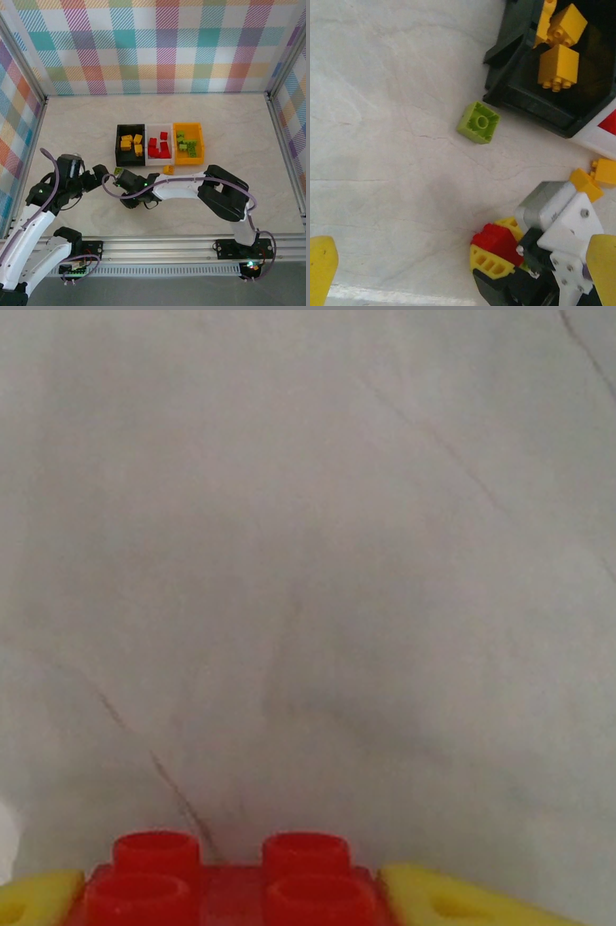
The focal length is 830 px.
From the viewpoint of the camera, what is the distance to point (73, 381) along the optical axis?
0.320ft

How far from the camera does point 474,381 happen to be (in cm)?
9.8

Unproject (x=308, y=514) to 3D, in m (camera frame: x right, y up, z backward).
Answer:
(0.000, 0.012, -0.098)

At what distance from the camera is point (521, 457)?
0.323 feet

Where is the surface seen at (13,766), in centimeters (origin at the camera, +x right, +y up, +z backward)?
(-3.6, -1.8, -9.8)

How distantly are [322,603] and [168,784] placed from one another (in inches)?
1.11

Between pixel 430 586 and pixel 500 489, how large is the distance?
0.01 meters

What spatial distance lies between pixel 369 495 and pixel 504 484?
1.5 cm

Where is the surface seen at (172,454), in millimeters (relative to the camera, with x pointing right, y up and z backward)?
(-16, 19, -98)

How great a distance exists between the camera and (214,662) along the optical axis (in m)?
0.10

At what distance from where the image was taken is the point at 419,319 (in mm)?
98

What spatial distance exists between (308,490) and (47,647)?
3.6 centimetres

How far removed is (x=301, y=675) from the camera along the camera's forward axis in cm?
9.8

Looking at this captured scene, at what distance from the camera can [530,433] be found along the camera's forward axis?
0.323 feet

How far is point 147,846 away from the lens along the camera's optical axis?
86 millimetres

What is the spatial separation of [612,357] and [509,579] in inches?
1.10

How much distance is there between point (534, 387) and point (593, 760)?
43mm

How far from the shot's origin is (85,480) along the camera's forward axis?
98 mm
